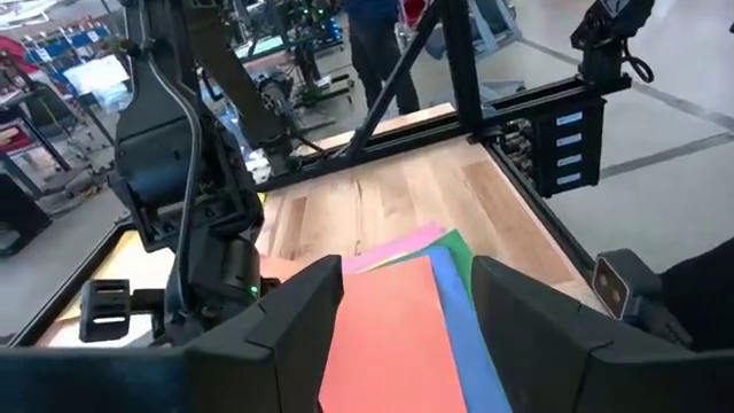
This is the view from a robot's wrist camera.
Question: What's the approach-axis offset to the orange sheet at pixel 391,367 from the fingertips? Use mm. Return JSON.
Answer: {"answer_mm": 178}

